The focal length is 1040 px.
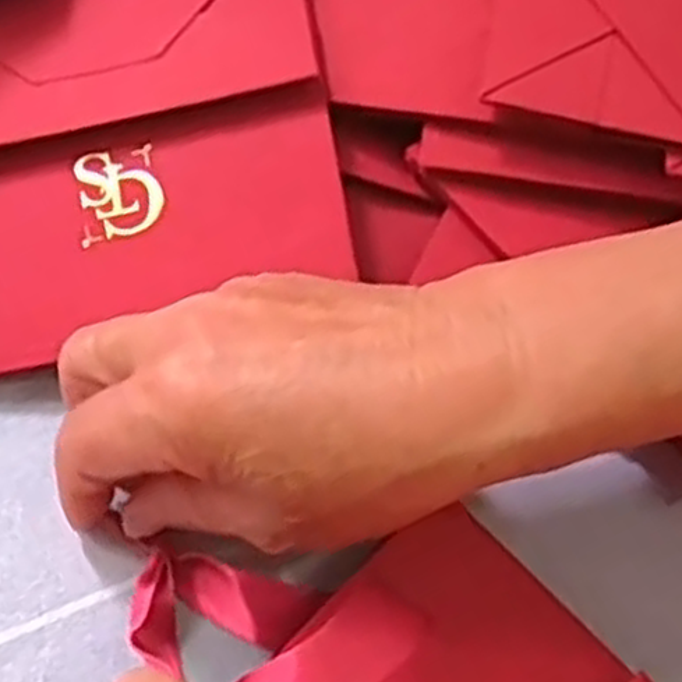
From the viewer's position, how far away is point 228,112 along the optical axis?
0.330m

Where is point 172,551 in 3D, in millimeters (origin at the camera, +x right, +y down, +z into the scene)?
(-50, 62, 302)

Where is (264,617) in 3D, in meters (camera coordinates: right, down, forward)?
(-0.022, 0.078, 0.288)

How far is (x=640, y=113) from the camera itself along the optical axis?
0.321m

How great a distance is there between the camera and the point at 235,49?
33.3 centimetres

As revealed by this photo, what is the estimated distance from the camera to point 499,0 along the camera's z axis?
0.342 metres

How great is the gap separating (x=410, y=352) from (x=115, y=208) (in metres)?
0.127

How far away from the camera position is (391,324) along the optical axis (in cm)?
25.2

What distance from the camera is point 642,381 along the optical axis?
9.53 inches

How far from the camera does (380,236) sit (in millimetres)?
335

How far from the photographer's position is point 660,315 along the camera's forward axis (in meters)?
0.245

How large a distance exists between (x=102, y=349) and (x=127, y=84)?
0.102 m

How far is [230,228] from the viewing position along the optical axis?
0.322m

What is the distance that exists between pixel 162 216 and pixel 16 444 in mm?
84

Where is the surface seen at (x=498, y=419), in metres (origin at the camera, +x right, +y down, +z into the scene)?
(0.035, 0.018, 0.240)
